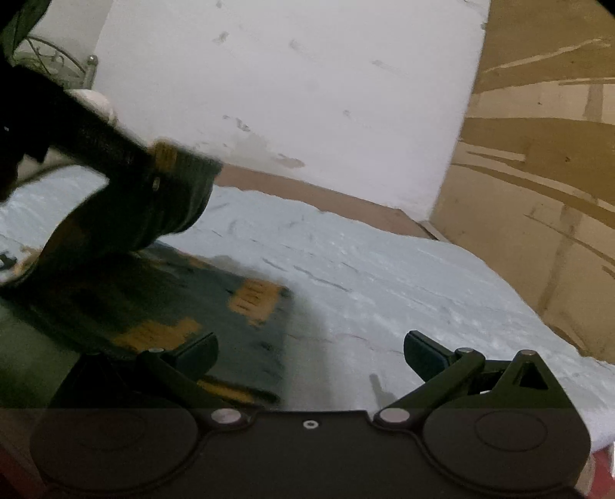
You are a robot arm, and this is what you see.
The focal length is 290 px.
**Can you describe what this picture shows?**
A black two-fingered gripper faces a bed with a pale sheet, where a dark cloth with orange-brown patches is being lifted or folded at the left.

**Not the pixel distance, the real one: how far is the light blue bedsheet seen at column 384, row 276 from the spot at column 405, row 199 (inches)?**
Approximately 44.9 in

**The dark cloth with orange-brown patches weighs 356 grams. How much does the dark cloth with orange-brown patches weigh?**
356 grams

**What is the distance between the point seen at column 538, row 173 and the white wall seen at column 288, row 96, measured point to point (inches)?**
Approximately 45.6 in

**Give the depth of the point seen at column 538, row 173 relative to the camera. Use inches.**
Approximately 26.5 in

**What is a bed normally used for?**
Sleeping or resting

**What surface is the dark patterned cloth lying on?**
It is on a bed covered with a pale sheet.

